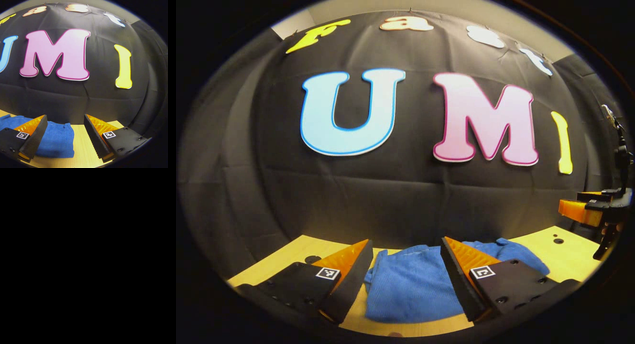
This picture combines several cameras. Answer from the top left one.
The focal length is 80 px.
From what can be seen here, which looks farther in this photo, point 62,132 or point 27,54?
point 62,132

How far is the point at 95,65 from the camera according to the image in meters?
0.34

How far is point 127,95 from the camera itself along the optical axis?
0.43 metres

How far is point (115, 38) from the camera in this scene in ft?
1.24

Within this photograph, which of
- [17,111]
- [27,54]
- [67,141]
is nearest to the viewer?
[67,141]

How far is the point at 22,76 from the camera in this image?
26.8cm

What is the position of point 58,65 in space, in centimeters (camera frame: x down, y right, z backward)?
(-9.4, -10.9, -30.2)

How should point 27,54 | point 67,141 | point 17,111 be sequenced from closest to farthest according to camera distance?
1. point 67,141
2. point 27,54
3. point 17,111

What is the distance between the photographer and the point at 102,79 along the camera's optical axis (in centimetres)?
36.0

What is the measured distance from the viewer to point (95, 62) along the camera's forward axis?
341 millimetres

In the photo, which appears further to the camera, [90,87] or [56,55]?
[90,87]

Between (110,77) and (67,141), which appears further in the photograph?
(110,77)

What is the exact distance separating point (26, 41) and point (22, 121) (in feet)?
1.73

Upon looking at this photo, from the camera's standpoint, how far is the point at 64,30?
28.6cm

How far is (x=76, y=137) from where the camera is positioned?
0.28 metres

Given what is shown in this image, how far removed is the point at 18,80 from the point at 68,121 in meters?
0.38

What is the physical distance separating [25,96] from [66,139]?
0.32 meters

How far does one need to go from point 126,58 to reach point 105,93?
29.3 cm

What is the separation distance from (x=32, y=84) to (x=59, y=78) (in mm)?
135

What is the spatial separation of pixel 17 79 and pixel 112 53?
53.8 cm

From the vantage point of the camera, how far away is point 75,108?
35.8 cm

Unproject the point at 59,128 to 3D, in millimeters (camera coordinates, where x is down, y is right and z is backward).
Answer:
(285, -120, -330)

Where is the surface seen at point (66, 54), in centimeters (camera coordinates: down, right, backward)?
(-15.2, -7.4, -30.3)
